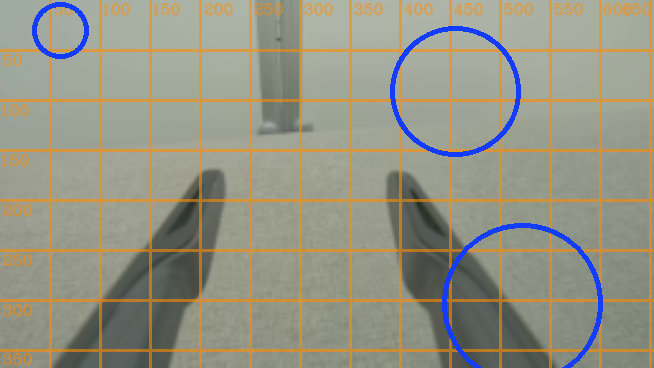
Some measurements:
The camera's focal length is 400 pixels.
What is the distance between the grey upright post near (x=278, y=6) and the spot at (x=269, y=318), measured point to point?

From the grey upright post near (x=278, y=6) to the spot at (x=269, y=318) it is 559 millimeters.

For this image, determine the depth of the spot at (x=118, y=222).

The estimated depth of the spot at (x=118, y=222) from the camera is 279 millimeters.

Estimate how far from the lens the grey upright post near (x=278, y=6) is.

The depth of the grey upright post near (x=278, y=6) is 633 millimeters.

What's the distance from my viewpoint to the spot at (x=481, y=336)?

The camera is separated from the spot at (x=481, y=336) by 68 millimeters.

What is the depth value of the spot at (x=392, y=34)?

Looking through the camera, the spot at (x=392, y=34) is about 710 millimeters away.

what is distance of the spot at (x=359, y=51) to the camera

Measured from the camera, the spot at (x=359, y=51) is 713 millimeters away.

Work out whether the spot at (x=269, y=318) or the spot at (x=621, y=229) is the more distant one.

In this photo, of the spot at (x=269, y=318) and the spot at (x=621, y=229), the more distant one is the spot at (x=621, y=229).

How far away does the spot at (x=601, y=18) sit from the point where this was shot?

The z-distance from the camera to the spot at (x=601, y=18) is 799 millimeters.

